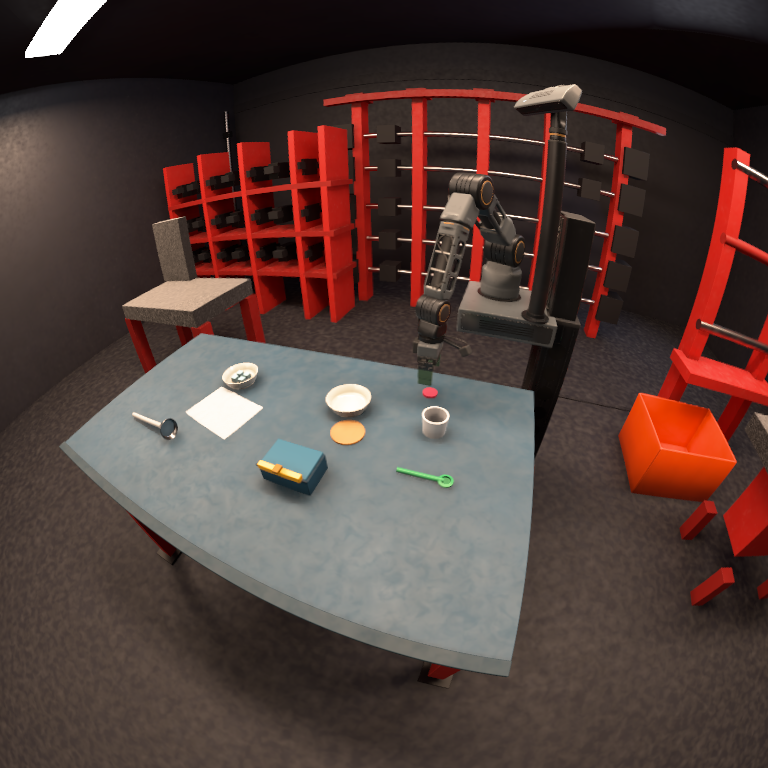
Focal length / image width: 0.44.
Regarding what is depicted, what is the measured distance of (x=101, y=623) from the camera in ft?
2.881

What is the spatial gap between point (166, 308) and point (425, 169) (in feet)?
8.272

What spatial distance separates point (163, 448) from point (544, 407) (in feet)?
4.179

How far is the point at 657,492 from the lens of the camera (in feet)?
4.646

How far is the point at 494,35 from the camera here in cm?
215.4

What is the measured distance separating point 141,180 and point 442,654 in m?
4.917

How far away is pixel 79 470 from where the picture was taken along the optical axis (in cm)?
160.6

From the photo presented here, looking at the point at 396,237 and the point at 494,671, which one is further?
the point at 396,237

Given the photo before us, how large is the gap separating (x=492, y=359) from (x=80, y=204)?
4537 mm

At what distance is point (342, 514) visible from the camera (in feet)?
2.189

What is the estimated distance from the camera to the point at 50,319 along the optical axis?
7.478ft

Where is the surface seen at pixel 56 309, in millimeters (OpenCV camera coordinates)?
(-3482, -792, 2328)

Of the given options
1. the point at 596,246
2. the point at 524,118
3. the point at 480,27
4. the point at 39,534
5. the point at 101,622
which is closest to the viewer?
the point at 101,622

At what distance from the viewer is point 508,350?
2.763 m

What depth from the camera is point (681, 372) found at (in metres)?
1.471

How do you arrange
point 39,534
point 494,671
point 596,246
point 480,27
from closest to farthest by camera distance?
point 494,671 < point 39,534 < point 480,27 < point 596,246

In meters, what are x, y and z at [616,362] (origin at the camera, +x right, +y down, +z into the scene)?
(2.148, -0.199, 2.612)

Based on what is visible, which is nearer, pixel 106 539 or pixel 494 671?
pixel 494 671

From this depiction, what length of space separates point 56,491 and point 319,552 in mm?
2278

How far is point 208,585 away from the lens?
3.825 feet

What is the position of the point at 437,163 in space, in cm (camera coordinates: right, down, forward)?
(66.7, -274.8, 356.4)

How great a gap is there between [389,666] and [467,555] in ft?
2.637

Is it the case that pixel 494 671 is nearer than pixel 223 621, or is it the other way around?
pixel 494 671
